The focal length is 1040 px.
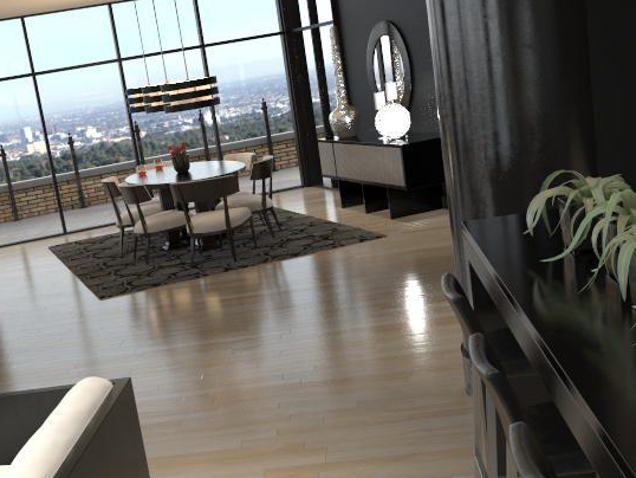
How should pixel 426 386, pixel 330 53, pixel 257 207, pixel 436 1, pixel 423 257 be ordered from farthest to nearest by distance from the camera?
pixel 330 53 > pixel 257 207 > pixel 423 257 > pixel 426 386 > pixel 436 1

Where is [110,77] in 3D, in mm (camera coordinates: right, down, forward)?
(-2633, -2044, 13283)

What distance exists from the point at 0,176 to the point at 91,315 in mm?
5303

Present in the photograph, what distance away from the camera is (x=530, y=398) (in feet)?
13.0

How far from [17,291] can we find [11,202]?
3492mm

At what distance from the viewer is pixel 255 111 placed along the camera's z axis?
13993 millimetres

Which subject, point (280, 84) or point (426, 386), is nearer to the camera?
point (426, 386)

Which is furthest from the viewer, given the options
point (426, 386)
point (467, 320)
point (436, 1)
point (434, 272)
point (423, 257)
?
point (423, 257)

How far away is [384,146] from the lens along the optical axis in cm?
1052

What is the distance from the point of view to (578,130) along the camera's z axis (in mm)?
5051

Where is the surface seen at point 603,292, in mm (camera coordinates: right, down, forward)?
(713, 139, 2705)

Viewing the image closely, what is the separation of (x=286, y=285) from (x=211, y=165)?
3.14 meters

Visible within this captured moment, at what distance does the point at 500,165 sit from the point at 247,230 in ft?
21.7

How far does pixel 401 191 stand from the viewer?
10.7 m

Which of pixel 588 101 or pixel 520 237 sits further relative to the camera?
pixel 588 101

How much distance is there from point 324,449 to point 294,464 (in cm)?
20

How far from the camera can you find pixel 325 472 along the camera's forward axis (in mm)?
4500

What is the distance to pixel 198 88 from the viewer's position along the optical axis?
9.78 m

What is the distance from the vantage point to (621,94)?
8635mm

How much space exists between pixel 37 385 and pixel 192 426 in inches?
64.3

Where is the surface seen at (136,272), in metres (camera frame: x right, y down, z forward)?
(-1.71, 0.31, 9.78)

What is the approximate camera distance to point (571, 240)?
10.4ft

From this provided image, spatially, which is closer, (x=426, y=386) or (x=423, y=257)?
(x=426, y=386)
